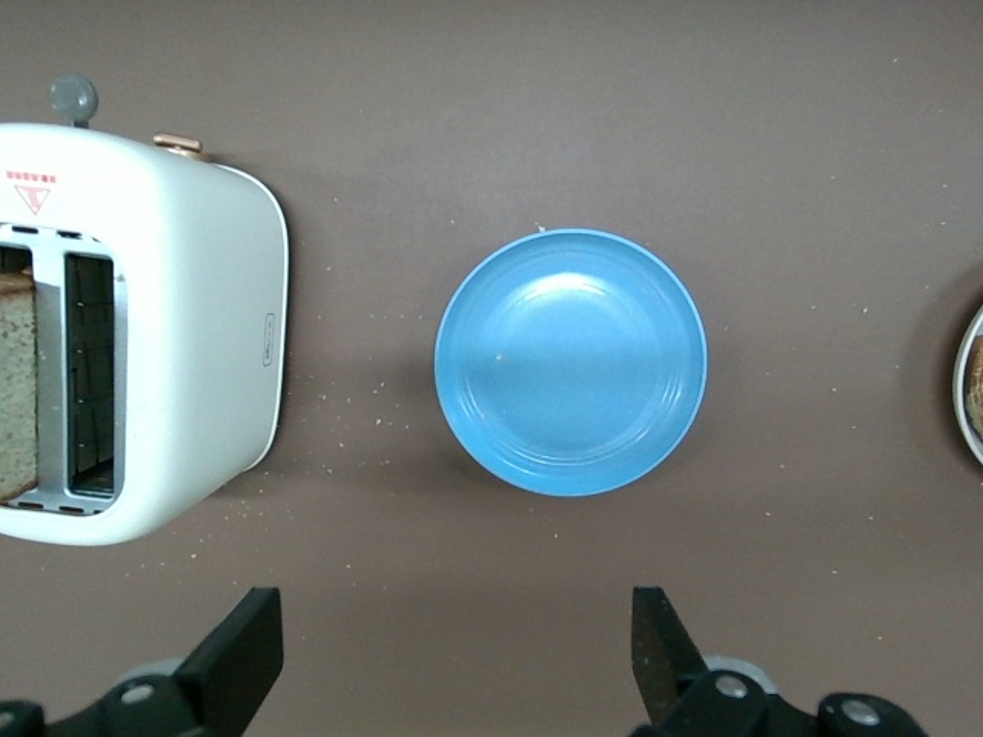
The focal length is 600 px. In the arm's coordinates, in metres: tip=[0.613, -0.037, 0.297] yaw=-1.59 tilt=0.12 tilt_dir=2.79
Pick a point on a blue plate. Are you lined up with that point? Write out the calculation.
Blue plate: pixel (572, 352)
Spot straight below the gripper: (498, 378)
Error right in the image ~ 0.056 m
Error up in the image ~ 0.020 m
Image right, in the arm's axes = (cos(yaw), sin(yaw)) = (cos(-1.59), sin(-1.59)) = (-0.019, -1.000)
Image up, in the arm's axes = (-sin(yaw), cos(yaw)) = (1.000, -0.019)
Move = error right * image right + error up * image up = 0.056 * (-0.019, -1.000) + 0.020 * (1.000, -0.019) = (0.019, -0.056) m
Target = tip + move = (0.613, -0.037) + (0.019, -0.056) = (0.632, -0.093) m
Length of the move = sqrt(0.019**2 + (-0.056)**2) = 0.059 m
Lined up (within 0.02 m)? 0.059 >= 0.02, so no
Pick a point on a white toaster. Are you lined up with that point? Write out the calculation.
White toaster: pixel (151, 249)
Spot straight below the gripper: (498, 378)
Error right in the image ~ -0.166 m
Error up in the image ~ 0.100 m
Image right, in the arm's axes = (cos(yaw), sin(yaw)) = (cos(-1.59), sin(-1.59)) = (-0.019, -1.000)
Image up, in the arm's axes = (-sin(yaw), cos(yaw)) = (1.000, -0.019)
Move = error right * image right + error up * image up = -0.166 * (-0.019, -1.000) + 0.100 * (1.000, -0.019) = (0.103, 0.164) m
Target = tip + move = (0.613, -0.037) + (0.103, 0.164) = (0.716, 0.127) m
Length of the move = sqrt(0.103**2 + 0.164**2) = 0.194 m
Lined up (within 0.02 m)? 0.194 >= 0.02, so no
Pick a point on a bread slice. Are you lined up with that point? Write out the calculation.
Bread slice: pixel (19, 321)
Spot straight below the gripper: (498, 378)
Error right in the image ~ -0.232 m
Error up in the image ~ 0.066 m
Image right, in the arm's axes = (cos(yaw), sin(yaw)) = (cos(-1.59), sin(-1.59)) = (-0.019, -1.000)
Image up, in the arm's axes = (-sin(yaw), cos(yaw)) = (1.000, -0.019)
Move = error right * image right + error up * image up = -0.232 * (-0.019, -1.000) + 0.066 * (1.000, -0.019) = (0.070, 0.231) m
Target = tip + move = (0.613, -0.037) + (0.070, 0.231) = (0.683, 0.194) m
Length of the move = sqrt(0.070**2 + 0.231**2) = 0.241 m
Lined up (within 0.02 m)? 0.241 >= 0.02, so no
